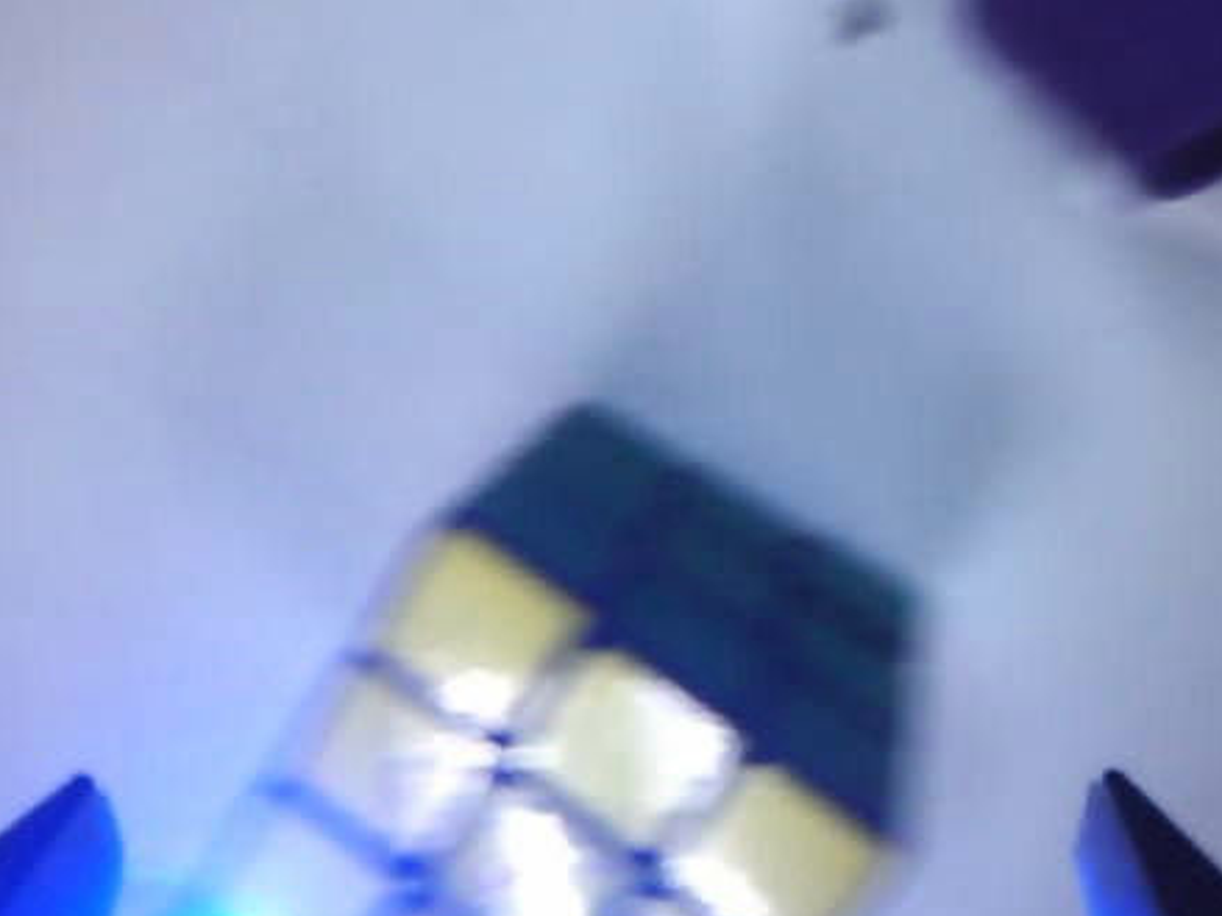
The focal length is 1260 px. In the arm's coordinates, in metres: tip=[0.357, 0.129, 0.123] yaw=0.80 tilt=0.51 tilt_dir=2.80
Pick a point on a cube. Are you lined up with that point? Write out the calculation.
Cube: at (566, 755)
Going straight down, the gripper lands at: (805, 503)
Gap right in the picture ≈ -0.016 m
Gap up in the picture ≈ -0.015 m
Picture right, in the arm's axes = (cos(yaw), sin(yaw)) = (cos(0.80), sin(0.80)) = (0.697, 0.717)
Picture up, in the arm's axes = (-sin(yaw), cos(yaw)) = (-0.717, 0.697)
Move = gap right × picture right + gap up × picture up = -0.016 × (0.697, 0.717) + (-0.015) × (-0.717, 0.697) = (0.000, -0.022) m
Goal = tip + move = (0.357, 0.129) + (0.000, -0.022) = (0.357, 0.107) m
Distance to move = √(0.000² + (-0.022)²) = 0.022 m
Lined up (within 0.02 m)? 0.022 ≥ 0.02, so no
